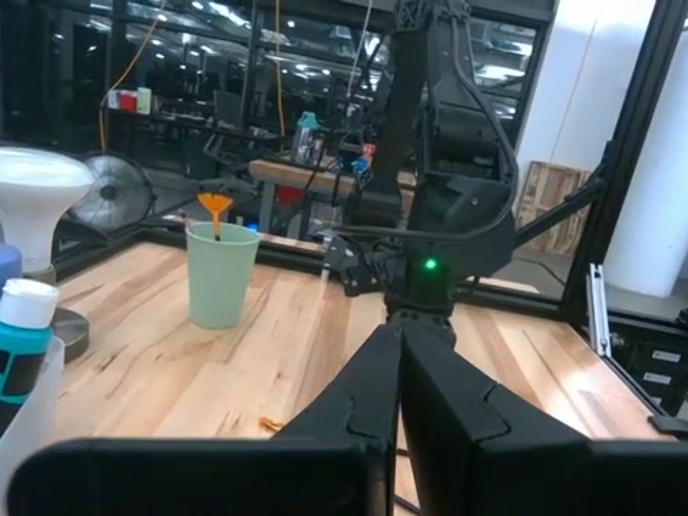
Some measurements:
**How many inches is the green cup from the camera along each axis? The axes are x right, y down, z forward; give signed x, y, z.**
[-5.9, -0.1, 19.5]

